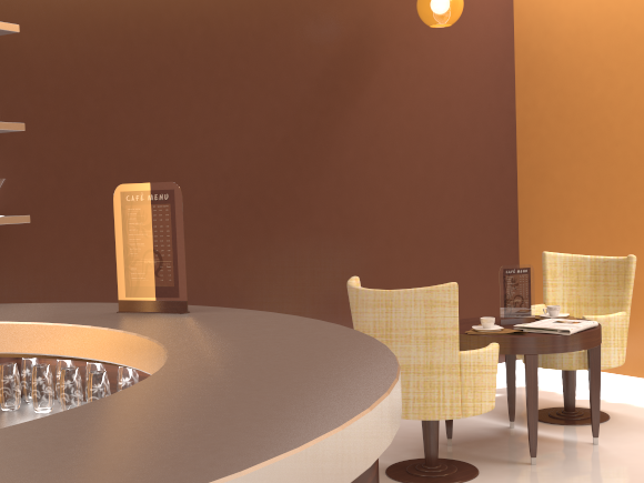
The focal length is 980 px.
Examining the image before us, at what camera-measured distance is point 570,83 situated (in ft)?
23.7

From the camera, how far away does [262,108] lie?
6.13 meters

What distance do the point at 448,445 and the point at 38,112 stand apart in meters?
2.88

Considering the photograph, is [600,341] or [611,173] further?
[611,173]

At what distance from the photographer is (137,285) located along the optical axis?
10.3 ft

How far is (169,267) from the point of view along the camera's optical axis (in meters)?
3.10

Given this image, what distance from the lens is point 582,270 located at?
646 cm

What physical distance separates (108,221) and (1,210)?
0.70m

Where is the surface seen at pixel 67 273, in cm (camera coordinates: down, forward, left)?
(17, 502, 131)

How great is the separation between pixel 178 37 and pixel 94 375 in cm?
324

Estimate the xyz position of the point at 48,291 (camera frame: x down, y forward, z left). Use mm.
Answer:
(252, 4917, 1380)

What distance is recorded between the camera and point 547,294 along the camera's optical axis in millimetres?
6497

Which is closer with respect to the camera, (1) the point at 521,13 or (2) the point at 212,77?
(2) the point at 212,77

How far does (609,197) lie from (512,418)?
193 cm

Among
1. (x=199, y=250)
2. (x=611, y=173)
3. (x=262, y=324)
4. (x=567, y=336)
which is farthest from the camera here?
(x=611, y=173)

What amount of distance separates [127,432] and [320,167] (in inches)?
197

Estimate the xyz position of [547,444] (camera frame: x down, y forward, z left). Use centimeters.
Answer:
(114, 556, -127)

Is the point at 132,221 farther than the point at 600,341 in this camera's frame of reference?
No

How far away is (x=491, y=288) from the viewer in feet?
24.7

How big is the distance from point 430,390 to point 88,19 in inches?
102

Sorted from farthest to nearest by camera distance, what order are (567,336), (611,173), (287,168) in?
(611,173) > (287,168) > (567,336)

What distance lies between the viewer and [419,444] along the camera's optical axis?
5.64 m

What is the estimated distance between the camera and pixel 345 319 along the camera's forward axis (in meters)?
6.64
